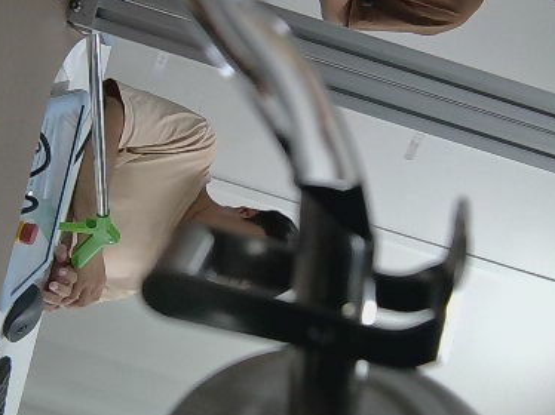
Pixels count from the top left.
Q: The spot at pixel (212, 291) is how far from the camera?
a: 256 millimetres
b: 81 millimetres
c: 174 millimetres
d: 119 millimetres
A: c: 174 millimetres
Q: Answer this for the image: the spot at pixel (336, 151) closer to the camera than the spot at pixel (54, 174)?
a: Yes
b: No
A: a: Yes
Q: How far away from the viewer does the spot at pixel (162, 105) sit?
a: 2587 millimetres
b: 1422 millimetres
A: b: 1422 millimetres
Q: Distance of the spot at pixel (162, 14) from the lens?
a: 530 millimetres
b: 1085 millimetres
A: a: 530 millimetres
Q: Work out how far the spot at pixel (362, 386) is from the camera's viewpoint.
a: 203 millimetres
b: 333 millimetres
c: 124 millimetres
A: a: 203 millimetres
Q: Checking: how far is the spot at pixel (63, 104) from my camera right now?
a: 920 millimetres
b: 453 millimetres
A: a: 920 millimetres
